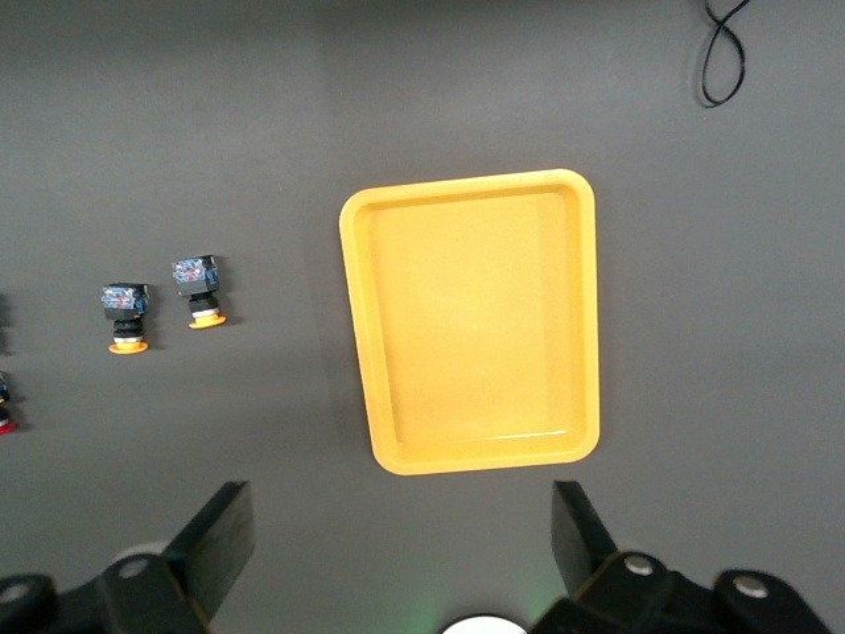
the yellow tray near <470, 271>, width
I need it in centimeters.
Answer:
26.6
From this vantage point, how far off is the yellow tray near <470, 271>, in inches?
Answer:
22.6
